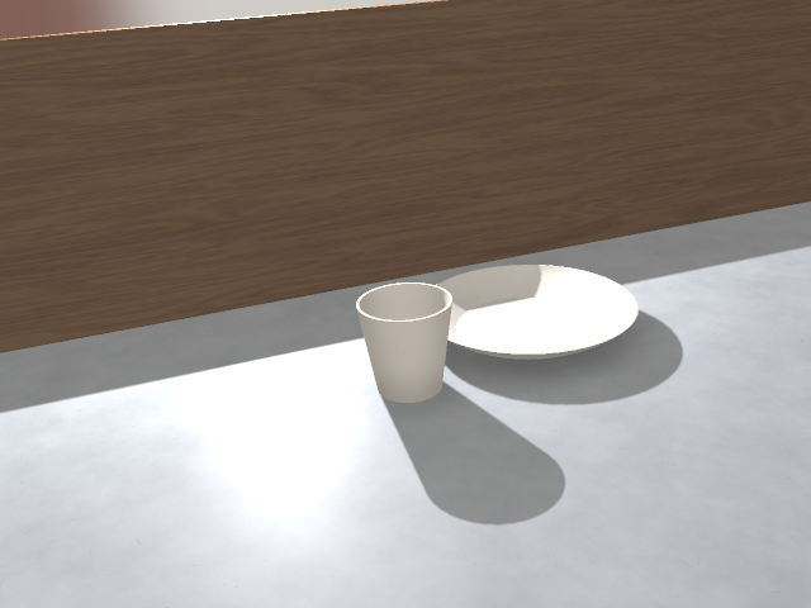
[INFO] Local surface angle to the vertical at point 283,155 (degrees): 0
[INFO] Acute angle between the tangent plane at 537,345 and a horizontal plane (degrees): 0
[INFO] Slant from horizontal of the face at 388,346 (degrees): 81
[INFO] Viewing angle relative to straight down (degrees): 66
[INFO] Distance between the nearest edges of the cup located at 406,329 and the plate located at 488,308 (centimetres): 1.7
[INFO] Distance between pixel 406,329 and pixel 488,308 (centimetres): 24.0
